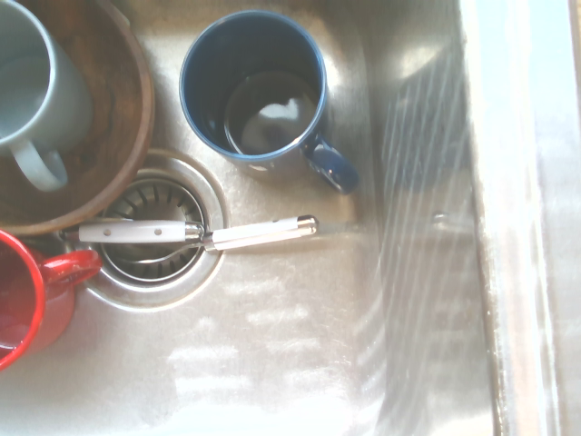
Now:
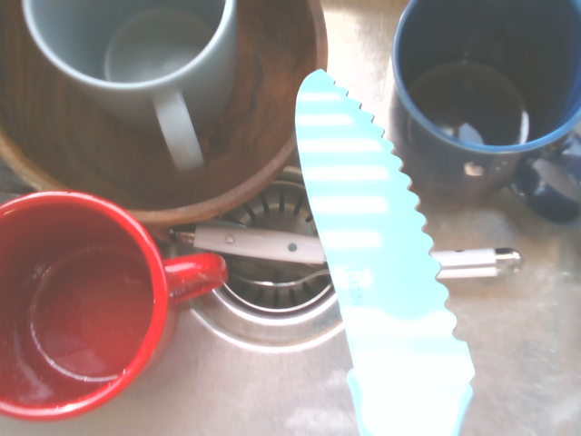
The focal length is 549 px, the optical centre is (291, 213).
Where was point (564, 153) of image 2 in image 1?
[316, 148]
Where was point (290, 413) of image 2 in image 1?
[169, 353]
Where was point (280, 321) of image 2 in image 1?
[158, 287]
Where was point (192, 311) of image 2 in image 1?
[87, 289]
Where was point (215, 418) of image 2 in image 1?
[115, 363]
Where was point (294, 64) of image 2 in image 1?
[137, 91]
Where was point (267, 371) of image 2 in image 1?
[149, 325]
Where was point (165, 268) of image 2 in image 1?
[44, 266]
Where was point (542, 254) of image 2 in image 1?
[344, 213]
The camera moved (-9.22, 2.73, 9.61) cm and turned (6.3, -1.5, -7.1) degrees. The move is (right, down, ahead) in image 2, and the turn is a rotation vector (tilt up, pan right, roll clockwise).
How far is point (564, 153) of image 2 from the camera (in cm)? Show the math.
In image 1: (316, 148)
Lens distortion: small
Without the rotation = (316, 148) rotated by (-6.3, 1.5, 7.1) degrees = (334, 213)
Shift in x = 334 - 564 = -230 px
Pixels from centre = 334 - 291 = 43 px
Depth = (focal length · move right - pixels from centre · move ahead) / shift = (549 · (-9.22) - 43 · 9.61) / (-230) = (-5061.78 - 413.23) / (-230) = -5475.01 / (-230) = 23.8 cm
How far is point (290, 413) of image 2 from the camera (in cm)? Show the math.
In image 1: (169, 353)
Lens distortion: small
Without the rotation = (169, 353) rotated by (-6.3, 1.5, 7.1) degrees = (160, 402)
Shift in x = 160 - 290 = -130 px
Pixels from centre = 160 - 291 = -131 px
Depth = (focal length · move right - pixels from centre · move ahead) / shift = (549 · (-9.22) - (-131) · 9.61) / (-130) = (-5061.78 - (-1258.91)) / (-130) = -3802.87 / (-130) = 29.3 cm
